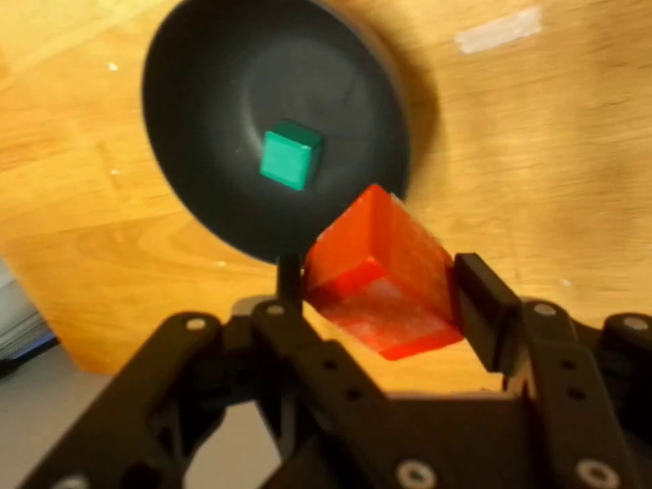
Query: Where along the depth axis is the black bowl at pixel [189, 109], counting from the camera?
[A] 0.160 meters [B] 0.348 meters
Result: B
Query: Where along the depth axis is the red block at pixel [386, 278], counting from the camera?
[A] 0.134 meters [B] 0.039 meters [C] 0.073 meters [D] 0.247 meters
Result: A
Query: Where along the depth axis is the narrow pale strip at pixel [498, 30], counting from the camera?
[A] 0.600 meters [B] 0.273 meters
Result: B
Query: Where along the depth axis is pixel [206, 211], counting from the camera?
[A] 0.371 meters [B] 1.668 meters [C] 1.011 meters [D] 0.613 meters
Result: A
Query: Where along the depth axis is the green block at pixel [290, 157], counting from the camera?
[A] 0.953 meters [B] 0.198 meters [C] 0.334 meters [D] 0.564 meters
Result: C
Query: Where along the depth axis is pixel [104, 167], counting from the camera?
[A] 0.982 meters [B] 0.209 meters [C] 0.453 meters [D] 0.096 meters
Result: C
Query: Estimate how far from the lens pixel [223, 255] is.
[A] 0.457 meters [B] 0.221 meters
Result: A
